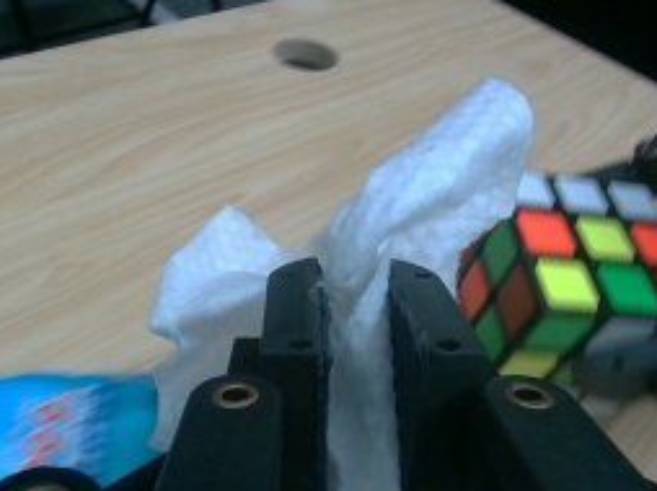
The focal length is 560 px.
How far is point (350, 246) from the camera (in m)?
0.104
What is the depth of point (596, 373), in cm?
15.5
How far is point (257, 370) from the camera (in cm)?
8.7
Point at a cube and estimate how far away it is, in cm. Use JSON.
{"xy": [578, 280], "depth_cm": 15.0}
